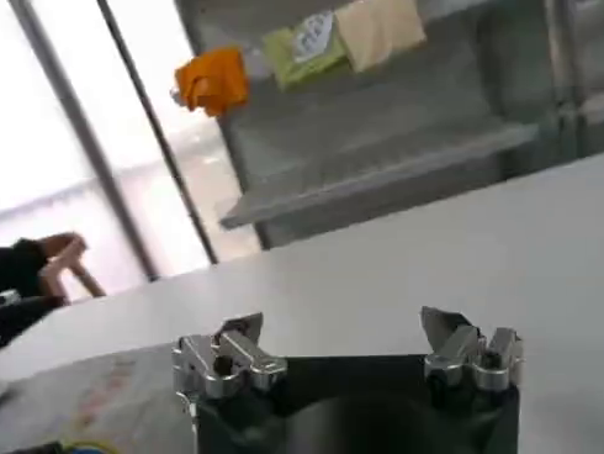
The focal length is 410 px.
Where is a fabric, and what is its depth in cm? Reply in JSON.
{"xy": [297, 66], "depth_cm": 102.6}
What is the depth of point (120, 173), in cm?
182.6
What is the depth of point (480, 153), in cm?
107.8
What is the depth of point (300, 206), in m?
1.16
